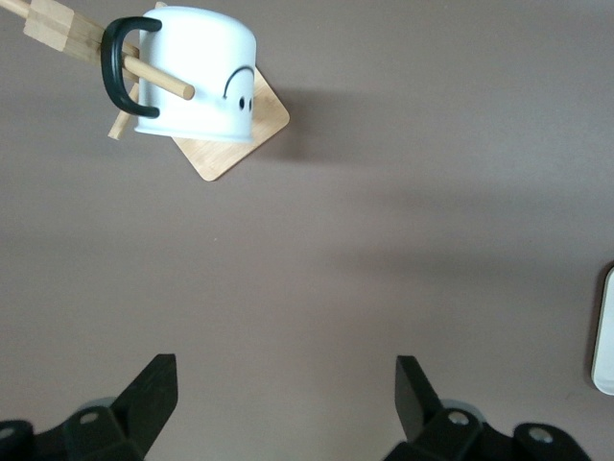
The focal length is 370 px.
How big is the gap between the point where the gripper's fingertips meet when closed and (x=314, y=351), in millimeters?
469

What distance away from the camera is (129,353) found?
634 mm

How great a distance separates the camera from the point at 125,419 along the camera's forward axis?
0.114 metres

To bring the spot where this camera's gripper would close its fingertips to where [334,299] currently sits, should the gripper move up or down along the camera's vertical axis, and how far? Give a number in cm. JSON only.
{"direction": "down", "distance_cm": 4.1}

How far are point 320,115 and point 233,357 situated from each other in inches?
16.35

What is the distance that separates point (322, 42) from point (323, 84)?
0.188ft

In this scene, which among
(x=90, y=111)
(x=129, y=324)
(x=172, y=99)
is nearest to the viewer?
(x=172, y=99)

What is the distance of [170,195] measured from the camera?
1.902ft

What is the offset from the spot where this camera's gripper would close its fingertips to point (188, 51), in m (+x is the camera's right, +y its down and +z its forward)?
(-0.072, -0.187, 0.087)

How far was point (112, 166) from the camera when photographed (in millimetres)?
577

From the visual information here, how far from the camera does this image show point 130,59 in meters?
0.242

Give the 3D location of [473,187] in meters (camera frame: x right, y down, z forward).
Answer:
(0.243, -0.070, 0.551)

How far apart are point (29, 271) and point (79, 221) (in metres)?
0.129

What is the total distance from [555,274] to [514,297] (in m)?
0.070

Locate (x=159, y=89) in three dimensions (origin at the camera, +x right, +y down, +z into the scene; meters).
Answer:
(-0.104, -0.100, 0.255)

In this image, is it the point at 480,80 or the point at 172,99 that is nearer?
the point at 172,99

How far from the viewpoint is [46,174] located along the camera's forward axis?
0.585 metres

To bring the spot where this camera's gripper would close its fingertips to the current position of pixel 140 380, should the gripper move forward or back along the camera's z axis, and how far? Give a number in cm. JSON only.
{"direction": "back", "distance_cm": 3.6}

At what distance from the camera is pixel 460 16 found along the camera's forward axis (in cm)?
51.0

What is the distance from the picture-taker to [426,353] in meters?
0.604

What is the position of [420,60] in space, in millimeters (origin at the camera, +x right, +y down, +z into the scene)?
(156, -247, 523)

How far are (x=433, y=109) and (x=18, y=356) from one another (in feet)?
2.632

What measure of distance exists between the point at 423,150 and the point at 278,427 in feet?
1.707

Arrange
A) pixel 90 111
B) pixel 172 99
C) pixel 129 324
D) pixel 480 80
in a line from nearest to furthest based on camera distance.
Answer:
pixel 172 99 < pixel 480 80 < pixel 90 111 < pixel 129 324

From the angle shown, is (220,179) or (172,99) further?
(220,179)

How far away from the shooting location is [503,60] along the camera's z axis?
51.7cm
